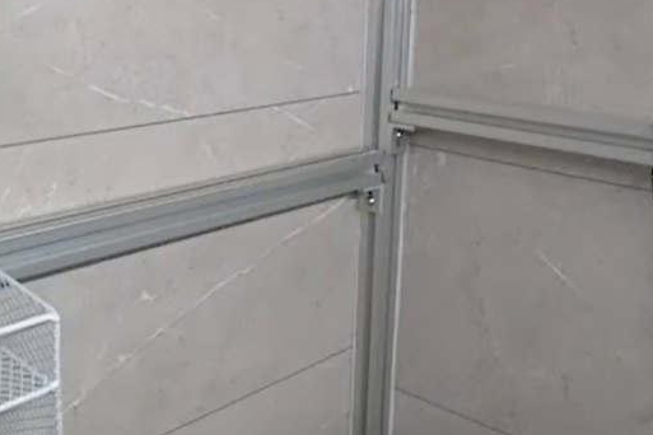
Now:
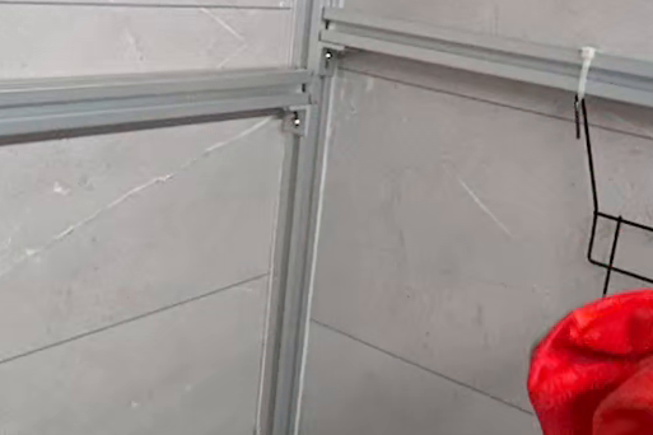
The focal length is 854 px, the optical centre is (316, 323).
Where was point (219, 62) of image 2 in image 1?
[293, 155]
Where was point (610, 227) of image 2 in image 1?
out of view
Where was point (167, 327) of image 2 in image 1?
[255, 411]
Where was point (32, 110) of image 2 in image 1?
[118, 229]
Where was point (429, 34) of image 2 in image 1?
[499, 112]
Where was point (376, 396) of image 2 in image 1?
out of view
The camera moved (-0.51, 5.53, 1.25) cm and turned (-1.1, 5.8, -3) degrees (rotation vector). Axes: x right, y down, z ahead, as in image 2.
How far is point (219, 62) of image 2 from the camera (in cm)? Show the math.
Same point in image 1: (293, 155)
Lens distortion: small, but non-square pixels can throw off triangulation
Depth by eye ≈ 76.0 cm
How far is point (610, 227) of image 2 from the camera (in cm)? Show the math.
Same point in image 1: out of view, so can't triangulate
Depth by eye ≈ 70.7 cm
